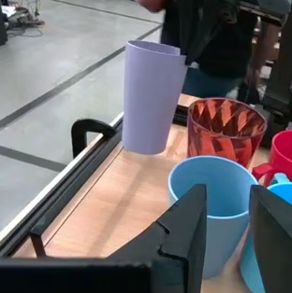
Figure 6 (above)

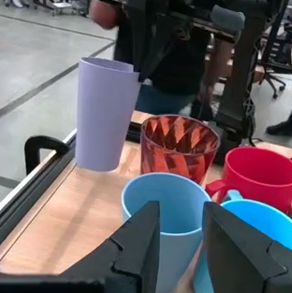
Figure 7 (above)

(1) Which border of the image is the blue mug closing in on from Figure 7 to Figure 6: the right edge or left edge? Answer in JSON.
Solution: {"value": "right edge"}
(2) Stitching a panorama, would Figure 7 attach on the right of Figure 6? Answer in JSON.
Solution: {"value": "yes"}
